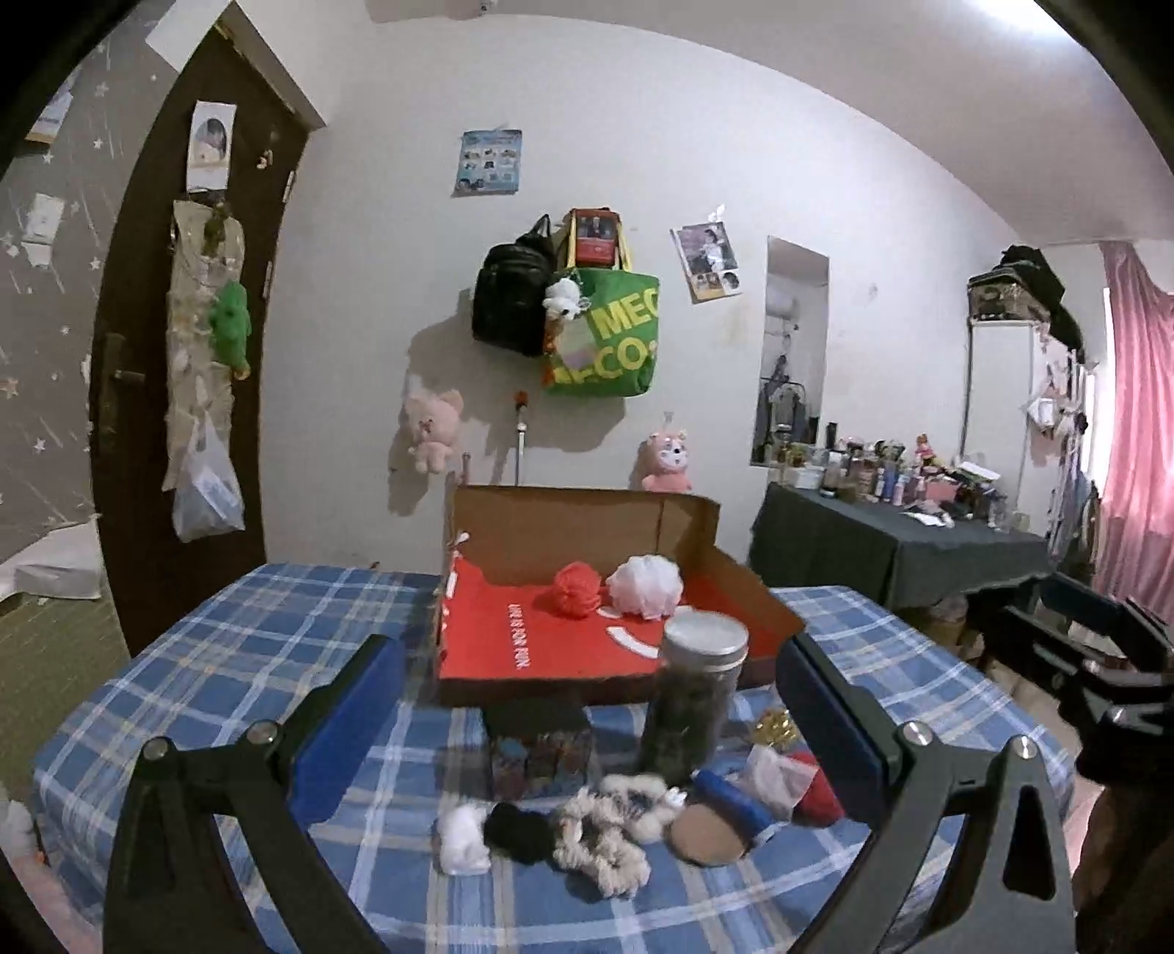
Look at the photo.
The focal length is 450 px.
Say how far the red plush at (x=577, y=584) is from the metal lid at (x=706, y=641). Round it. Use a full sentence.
distance from the red plush at (x=577, y=584) to the metal lid at (x=706, y=641) is roughly 11 inches
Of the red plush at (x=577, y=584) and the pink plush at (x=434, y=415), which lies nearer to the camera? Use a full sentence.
From the camera's viewpoint, the closer of the red plush at (x=577, y=584) and the pink plush at (x=434, y=415) is the red plush.
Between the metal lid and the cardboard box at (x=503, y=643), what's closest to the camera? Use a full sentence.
From the camera's viewpoint, the closer of the metal lid and the cardboard box at (x=503, y=643) is the metal lid.
